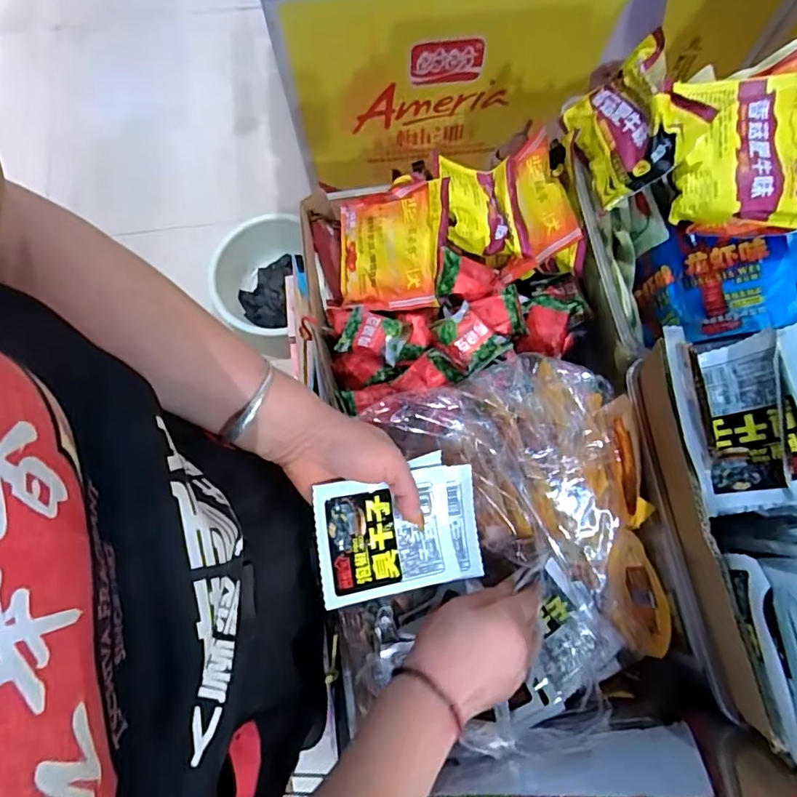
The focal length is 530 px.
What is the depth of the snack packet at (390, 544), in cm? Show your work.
Opposite edges: (317, 547), (475, 512)
Actual size ≈ 13.2 cm
Size in the image = √((475 − 317)² + (547 − 512)²) = 162 px
Depth = focal length × actual size / size in the image = 530 × 13.2 / 162 = 43.2 cm
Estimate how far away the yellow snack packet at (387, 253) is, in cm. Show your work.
Opposite edges: (393, 190), (393, 311)
Actual size ≈ 13.3 cm
Size in the image = 311 − 190 = 121 px
Depth = focal length × actual size / size in the image = 530 × 13.3 / 121 = 58.3 cm
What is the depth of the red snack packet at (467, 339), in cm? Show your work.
Opposite edges: (444, 318), (490, 363)
Actual size ≈ 6.5 cm
Size in the image = √((490 − 444)² + (363 − 318)²) = 64 px
Depth = focal length × actual size / size in the image = 530 × 6.5 / 64 = 53.8 cm
